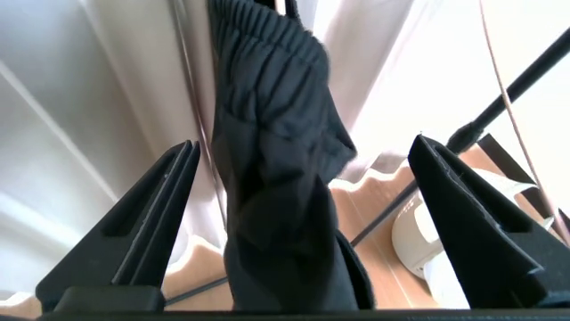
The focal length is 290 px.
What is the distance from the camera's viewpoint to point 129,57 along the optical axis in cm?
40.9

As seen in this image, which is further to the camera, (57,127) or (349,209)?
(349,209)

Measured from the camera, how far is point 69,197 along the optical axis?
60.2 centimetres

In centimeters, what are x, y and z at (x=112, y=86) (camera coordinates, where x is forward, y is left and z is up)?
(43.9, 26.0, 11.1)

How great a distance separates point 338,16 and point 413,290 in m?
1.063

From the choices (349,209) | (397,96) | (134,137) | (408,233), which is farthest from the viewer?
(349,209)

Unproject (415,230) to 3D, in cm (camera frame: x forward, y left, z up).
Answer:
(97.9, -44.5, -23.8)

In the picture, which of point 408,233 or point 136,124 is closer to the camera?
point 136,124

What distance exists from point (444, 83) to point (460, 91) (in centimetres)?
13.3

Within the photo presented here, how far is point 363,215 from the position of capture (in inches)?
50.71

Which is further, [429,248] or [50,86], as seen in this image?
[429,248]

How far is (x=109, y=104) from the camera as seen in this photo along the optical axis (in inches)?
18.11

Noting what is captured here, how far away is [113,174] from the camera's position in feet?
1.931

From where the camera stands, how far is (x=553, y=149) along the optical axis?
1264mm

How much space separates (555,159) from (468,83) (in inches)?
28.47

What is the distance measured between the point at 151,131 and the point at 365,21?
45.5 cm

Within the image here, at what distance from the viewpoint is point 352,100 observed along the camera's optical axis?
0.726 meters

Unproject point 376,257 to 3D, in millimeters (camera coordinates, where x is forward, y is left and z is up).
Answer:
(1192, -381, -400)

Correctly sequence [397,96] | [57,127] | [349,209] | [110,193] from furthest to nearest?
[349,209], [397,96], [110,193], [57,127]

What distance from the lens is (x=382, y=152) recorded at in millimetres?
1183

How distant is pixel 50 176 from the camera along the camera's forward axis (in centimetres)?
53.3

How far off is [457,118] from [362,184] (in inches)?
18.83

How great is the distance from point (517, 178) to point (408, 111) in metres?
0.925
